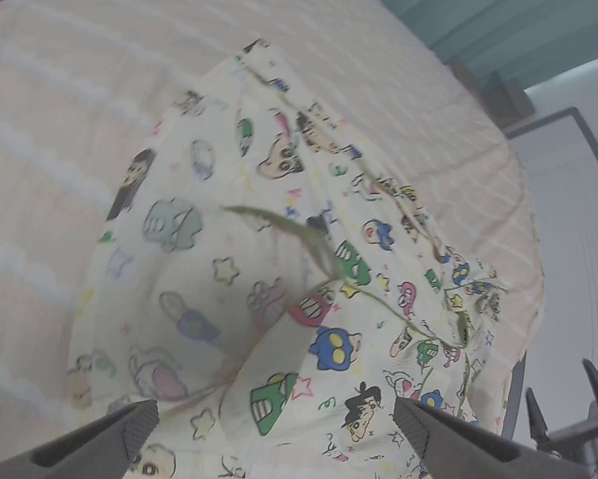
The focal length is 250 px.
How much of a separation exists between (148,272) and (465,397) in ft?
1.485

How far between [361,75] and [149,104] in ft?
1.227

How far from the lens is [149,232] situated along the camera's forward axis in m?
0.167

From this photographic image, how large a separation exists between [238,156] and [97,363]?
0.664 feet

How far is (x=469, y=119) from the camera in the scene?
0.679 metres

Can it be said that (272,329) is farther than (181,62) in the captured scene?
No

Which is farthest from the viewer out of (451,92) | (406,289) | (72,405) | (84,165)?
(451,92)

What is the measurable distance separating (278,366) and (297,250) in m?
0.104

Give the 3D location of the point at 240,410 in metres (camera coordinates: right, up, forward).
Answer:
(-0.039, -0.116, 0.144)

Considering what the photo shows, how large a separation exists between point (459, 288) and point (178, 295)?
0.403 m

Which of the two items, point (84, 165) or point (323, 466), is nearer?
point (84, 165)

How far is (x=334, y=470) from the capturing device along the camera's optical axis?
19.3 centimetres

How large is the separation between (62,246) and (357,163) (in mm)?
300

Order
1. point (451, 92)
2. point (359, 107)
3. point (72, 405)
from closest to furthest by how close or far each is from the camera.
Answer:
point (72, 405) → point (359, 107) → point (451, 92)

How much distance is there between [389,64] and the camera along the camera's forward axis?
51.9cm

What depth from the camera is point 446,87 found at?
0.733 metres

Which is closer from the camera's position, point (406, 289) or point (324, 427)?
point (324, 427)

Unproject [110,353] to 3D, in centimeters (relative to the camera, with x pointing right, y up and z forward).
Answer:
(-12.6, -7.2, 12.8)

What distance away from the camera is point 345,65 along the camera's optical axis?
1.311 feet

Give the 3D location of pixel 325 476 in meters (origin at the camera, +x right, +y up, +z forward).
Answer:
(0.033, -0.236, 0.186)

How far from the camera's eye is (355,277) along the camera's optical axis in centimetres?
24.5

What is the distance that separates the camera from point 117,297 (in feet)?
0.467

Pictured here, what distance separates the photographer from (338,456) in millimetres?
197
